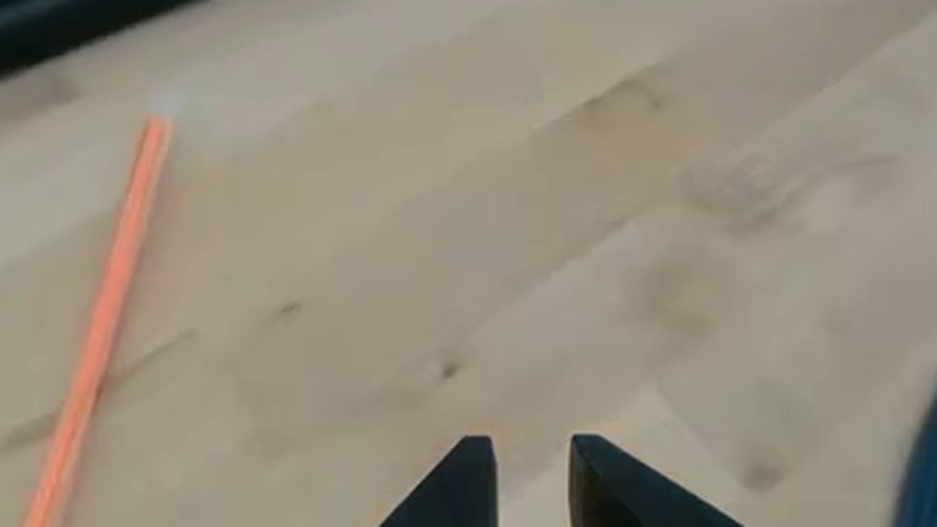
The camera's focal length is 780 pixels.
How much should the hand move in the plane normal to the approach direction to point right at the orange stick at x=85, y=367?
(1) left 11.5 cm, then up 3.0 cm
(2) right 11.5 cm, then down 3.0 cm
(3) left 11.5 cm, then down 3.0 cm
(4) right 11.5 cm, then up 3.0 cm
3
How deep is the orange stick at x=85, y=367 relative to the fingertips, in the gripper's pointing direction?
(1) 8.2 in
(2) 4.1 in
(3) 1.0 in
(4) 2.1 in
2
